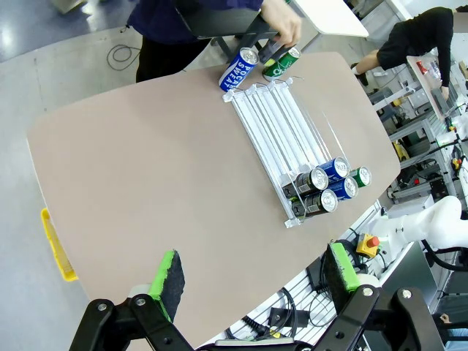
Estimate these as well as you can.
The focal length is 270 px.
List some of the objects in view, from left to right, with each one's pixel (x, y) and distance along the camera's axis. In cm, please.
- white table: [131, 175]; 52.4 cm
- blue soda can: [242, 64]; 58.6 cm
- green soda can: [270, 73]; 73.4 cm
- black soda can: [316, 180]; 57.1 cm
- black soda can: [325, 201]; 56.9 cm
- white table: [327, 17]; 112.1 cm
- blue soda can: [337, 169]; 58.8 cm
- blue soda can: [347, 188]; 58.8 cm
- green soda can: [362, 175]; 62.5 cm
- red emergency stop button: [373, 242]; 86.3 cm
- white table: [427, 82]; 171.7 cm

